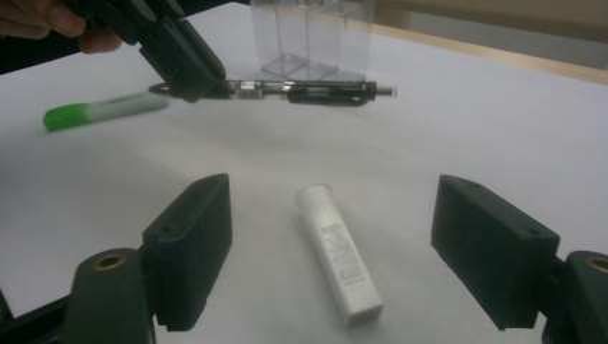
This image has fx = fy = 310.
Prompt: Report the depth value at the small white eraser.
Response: In this image, the depth of the small white eraser is roughly 6.3 inches.

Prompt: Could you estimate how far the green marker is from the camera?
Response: From the lens, the green marker is about 12.5 inches away.

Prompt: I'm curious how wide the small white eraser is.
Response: The width of the small white eraser is 0.9 inches.

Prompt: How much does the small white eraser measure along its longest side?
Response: The object referred to as the small white eraser is roughly 3.4 inches long.

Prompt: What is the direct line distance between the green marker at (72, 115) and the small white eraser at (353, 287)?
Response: The distance of the green marker at (72, 115) from the small white eraser at (353, 287) is about 12.9 inches.

